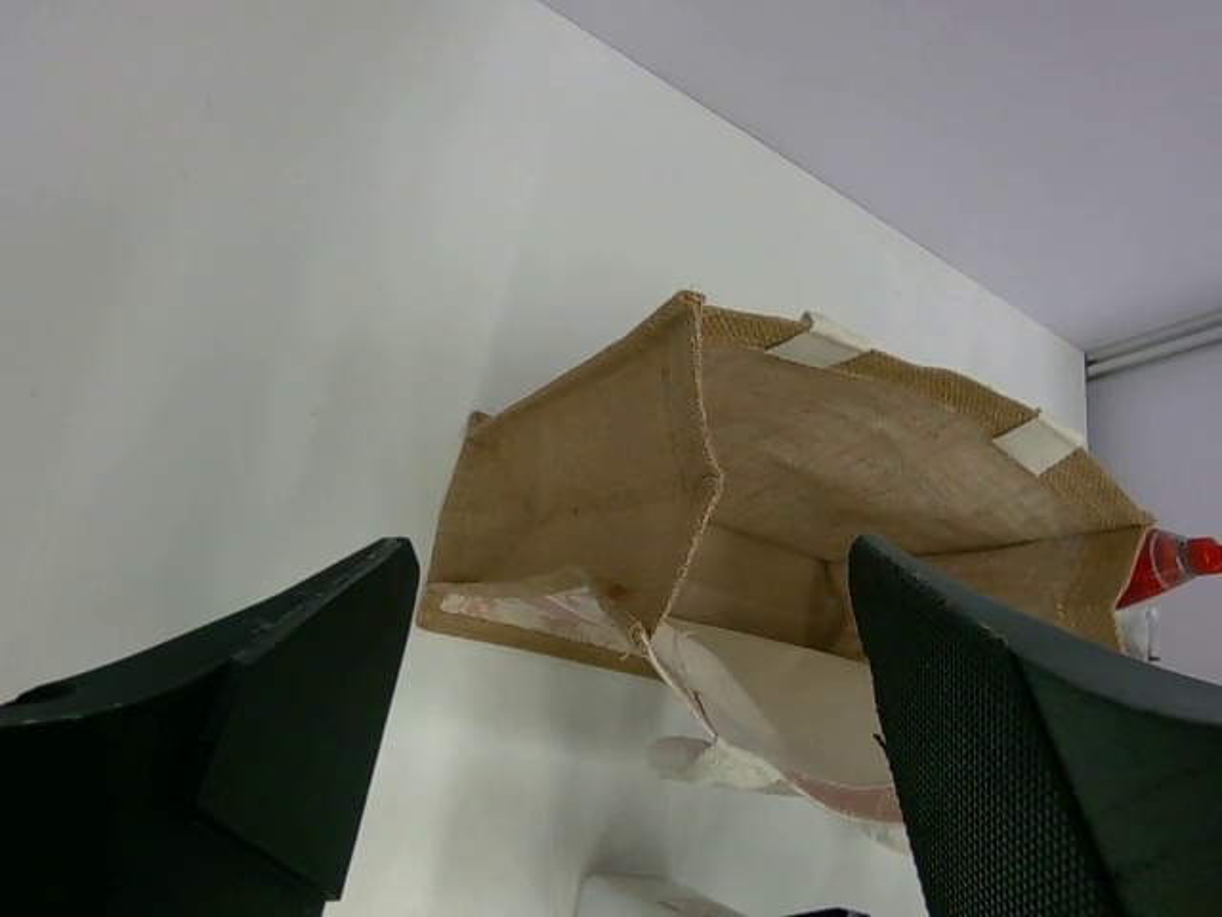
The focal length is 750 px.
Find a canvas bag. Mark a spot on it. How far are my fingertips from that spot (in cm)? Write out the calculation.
Where the fingertips would meet: at (625, 555), depth ~ 14.9 cm
Canvas bag: at (655, 516), depth ~ 30.8 cm
Forward = object depth - fingertip depth = 30.8 - 14.9 = 15.9 cm
Right of the fingertips ~ 1.3 cm
Down from the fingertips ~ 0.4 cm
Straight-line distance = sqrt(forward**2 + right**2 + down**2) = sqrt(15.9**2 + 1.3**2 + 0.4**2) = 16.0 cm
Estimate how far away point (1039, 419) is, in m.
0.394
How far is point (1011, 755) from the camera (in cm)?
8.5
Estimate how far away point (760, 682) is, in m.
0.431
